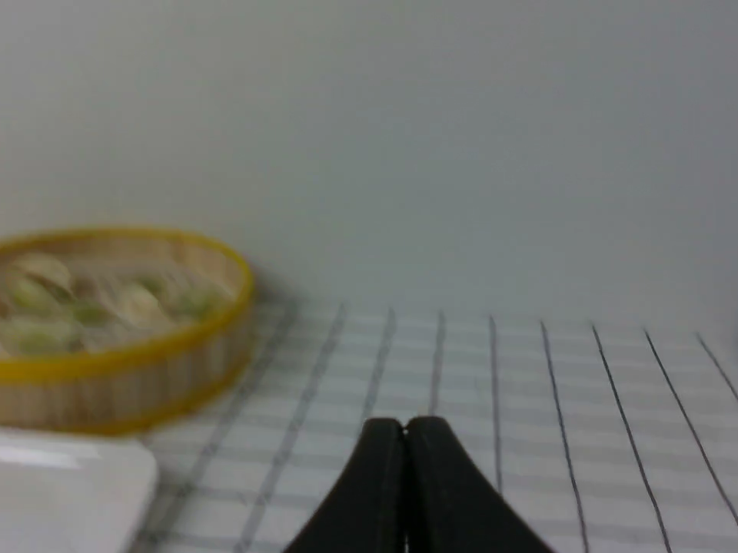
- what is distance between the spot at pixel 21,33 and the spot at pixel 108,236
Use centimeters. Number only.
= 18.1
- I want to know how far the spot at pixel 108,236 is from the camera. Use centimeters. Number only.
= 64.7
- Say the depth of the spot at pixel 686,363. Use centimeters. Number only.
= 60.2
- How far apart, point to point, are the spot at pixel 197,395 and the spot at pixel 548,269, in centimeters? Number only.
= 32.4
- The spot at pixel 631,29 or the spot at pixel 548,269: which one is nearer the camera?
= spot at pixel 631,29
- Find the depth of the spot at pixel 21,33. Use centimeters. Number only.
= 59.4
